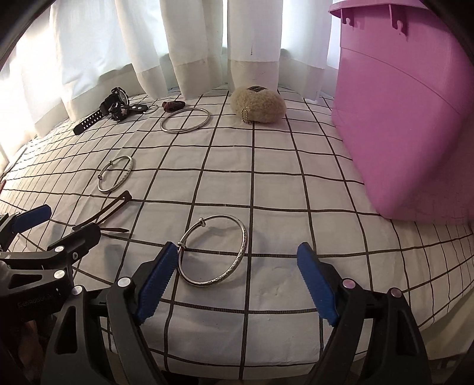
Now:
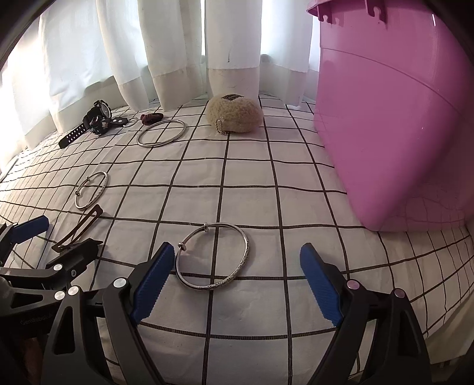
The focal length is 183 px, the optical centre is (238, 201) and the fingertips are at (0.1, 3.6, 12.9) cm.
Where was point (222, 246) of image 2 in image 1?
[256, 226]
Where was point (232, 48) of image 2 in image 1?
[254, 41]
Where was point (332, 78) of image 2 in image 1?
[351, 77]
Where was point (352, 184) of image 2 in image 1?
[368, 176]
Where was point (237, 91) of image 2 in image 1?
[259, 83]
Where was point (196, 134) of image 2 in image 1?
[221, 122]
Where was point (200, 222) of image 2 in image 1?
[235, 204]
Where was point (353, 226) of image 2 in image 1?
[370, 213]
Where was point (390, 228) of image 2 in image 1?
[402, 217]
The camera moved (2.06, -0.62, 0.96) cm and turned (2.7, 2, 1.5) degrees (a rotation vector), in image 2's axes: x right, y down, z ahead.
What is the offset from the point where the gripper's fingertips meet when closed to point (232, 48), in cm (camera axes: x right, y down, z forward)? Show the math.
Same point in image 1: (254, 41)
Lens distortion: too large to triangulate
Depth: about 19.4 cm
Right of the camera: about -0.9 cm
Down from the camera: about -22.1 cm
From the fingertips = (right, down, depth) - fingertips = (-0.9, -22.1, 19.4) - (0.1, 3.6, 12.9) = (-1.0, -25.7, 6.5) cm
Between the fingers? no
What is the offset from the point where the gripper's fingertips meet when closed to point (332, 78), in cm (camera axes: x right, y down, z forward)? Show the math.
Same point in image 1: (351, 77)
Lens distortion: too large to triangulate
Depth: about 14.1 cm
Right of the camera: about 9.9 cm
Down from the camera: about -12.9 cm
From the fingertips = (right, down, depth) - fingertips = (9.9, -12.9, 14.1) - (0.1, 3.6, 12.9) = (9.8, -16.5, 1.2) cm
Between the fingers? no
